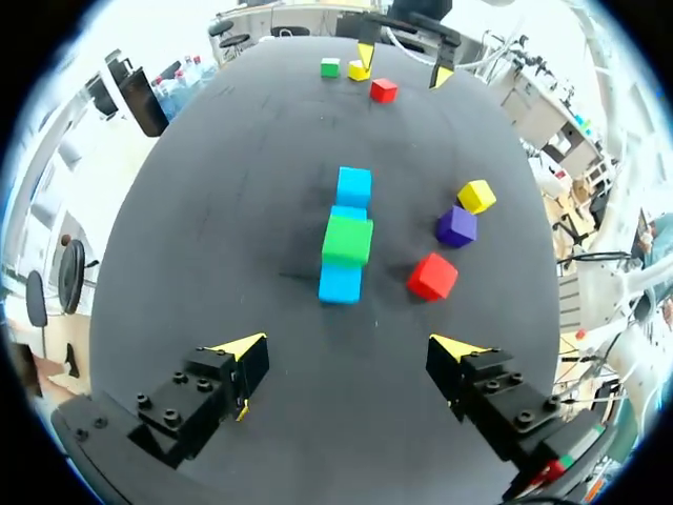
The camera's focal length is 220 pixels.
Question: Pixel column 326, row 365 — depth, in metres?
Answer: 0.172 m

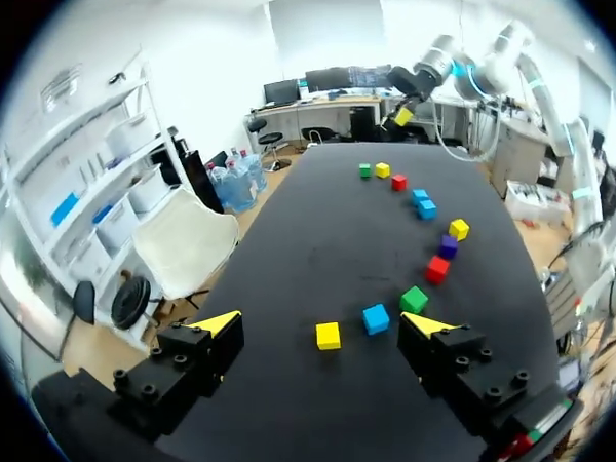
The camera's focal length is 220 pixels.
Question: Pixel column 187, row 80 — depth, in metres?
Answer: 1.649 m

